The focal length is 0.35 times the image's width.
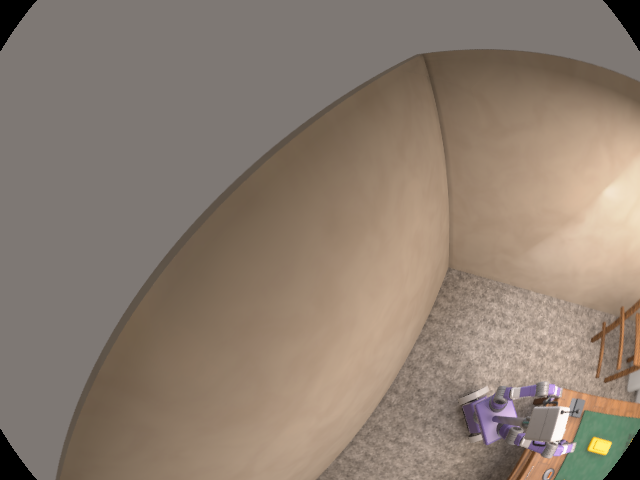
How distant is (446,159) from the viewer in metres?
1.699

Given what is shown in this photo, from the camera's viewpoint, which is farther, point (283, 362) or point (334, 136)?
point (283, 362)

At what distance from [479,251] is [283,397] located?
2587mm

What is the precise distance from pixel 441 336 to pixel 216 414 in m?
2.614

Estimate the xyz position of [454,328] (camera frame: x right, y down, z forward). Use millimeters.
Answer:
(1662, 1094, 2271)

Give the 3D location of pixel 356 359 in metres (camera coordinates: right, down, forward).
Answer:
(0.214, 0.701, 1.173)

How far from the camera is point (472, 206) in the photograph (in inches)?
73.59

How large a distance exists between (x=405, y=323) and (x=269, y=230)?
5.405ft

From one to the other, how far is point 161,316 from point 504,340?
3102mm

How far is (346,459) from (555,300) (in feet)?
10.766

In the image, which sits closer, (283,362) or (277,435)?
(283,362)

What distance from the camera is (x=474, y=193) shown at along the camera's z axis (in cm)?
174.8

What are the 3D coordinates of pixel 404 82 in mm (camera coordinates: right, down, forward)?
(459, -855, 945)

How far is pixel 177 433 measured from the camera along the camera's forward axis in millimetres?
419

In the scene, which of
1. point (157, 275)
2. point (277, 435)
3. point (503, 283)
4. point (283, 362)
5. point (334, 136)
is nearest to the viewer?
point (157, 275)

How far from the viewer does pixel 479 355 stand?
1897 millimetres

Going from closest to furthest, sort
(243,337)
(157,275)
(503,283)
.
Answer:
(157,275) < (243,337) < (503,283)

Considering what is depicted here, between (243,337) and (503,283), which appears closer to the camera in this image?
(243,337)

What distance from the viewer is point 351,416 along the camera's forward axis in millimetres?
1493

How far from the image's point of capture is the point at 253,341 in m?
0.600

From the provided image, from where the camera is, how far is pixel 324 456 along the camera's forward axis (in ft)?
4.648

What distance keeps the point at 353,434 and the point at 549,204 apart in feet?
9.942

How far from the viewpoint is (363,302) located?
3.424ft
